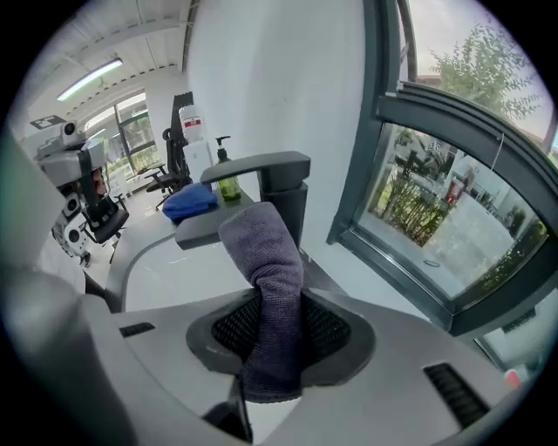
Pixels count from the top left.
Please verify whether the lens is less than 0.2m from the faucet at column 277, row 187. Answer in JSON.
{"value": true}
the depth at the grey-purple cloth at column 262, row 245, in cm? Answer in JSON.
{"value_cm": 10.8}
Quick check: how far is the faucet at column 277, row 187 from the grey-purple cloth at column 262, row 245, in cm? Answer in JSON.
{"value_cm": 5.1}
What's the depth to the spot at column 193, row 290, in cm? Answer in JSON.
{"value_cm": 20.1}
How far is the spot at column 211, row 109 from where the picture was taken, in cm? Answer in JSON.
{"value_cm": 76.5}
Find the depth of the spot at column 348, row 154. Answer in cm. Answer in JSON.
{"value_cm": 36.6}
